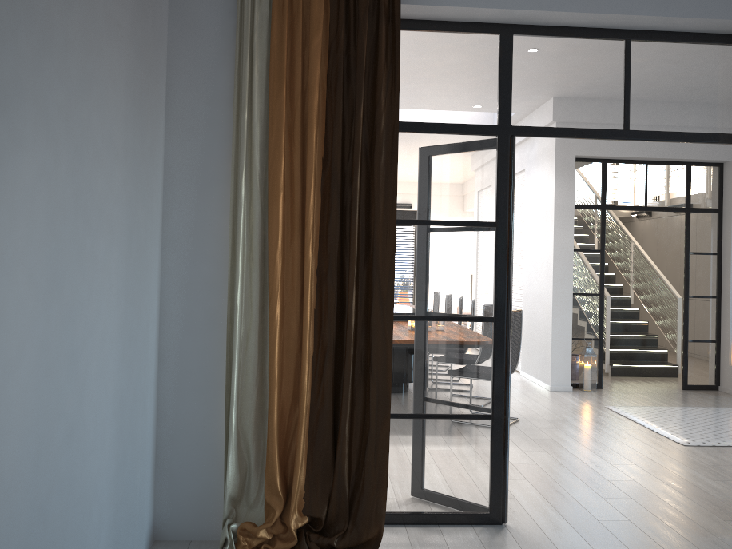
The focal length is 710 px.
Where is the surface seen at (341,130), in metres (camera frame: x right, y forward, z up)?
(-0.12, 3.44, 0.70)

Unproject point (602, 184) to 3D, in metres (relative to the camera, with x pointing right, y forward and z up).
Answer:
(2.78, 8.31, 1.05)

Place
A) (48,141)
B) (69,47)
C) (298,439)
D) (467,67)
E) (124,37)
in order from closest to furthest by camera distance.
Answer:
(48,141), (69,47), (124,37), (298,439), (467,67)

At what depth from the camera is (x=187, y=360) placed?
3.51 m

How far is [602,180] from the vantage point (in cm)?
831

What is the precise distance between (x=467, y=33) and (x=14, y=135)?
264 centimetres

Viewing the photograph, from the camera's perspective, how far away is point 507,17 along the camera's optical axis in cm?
372

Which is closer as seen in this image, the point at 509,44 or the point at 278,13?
the point at 278,13

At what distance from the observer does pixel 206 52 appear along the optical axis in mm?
3498

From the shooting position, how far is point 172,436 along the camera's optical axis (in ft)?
11.5

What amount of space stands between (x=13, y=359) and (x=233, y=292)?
5.46 feet

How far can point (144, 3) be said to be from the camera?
119 inches

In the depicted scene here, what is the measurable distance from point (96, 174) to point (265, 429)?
159cm

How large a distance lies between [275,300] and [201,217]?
563mm

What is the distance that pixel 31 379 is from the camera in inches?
77.3

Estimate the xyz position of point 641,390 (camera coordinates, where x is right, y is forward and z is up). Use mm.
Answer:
(3216, 8314, -1352)

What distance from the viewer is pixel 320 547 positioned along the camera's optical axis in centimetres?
337

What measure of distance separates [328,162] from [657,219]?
1108 centimetres

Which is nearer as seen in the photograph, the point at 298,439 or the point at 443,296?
the point at 298,439

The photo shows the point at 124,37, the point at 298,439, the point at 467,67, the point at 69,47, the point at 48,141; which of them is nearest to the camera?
the point at 48,141

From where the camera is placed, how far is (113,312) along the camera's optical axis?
272 cm

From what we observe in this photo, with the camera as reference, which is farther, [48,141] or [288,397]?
[288,397]

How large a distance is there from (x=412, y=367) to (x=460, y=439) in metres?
0.46
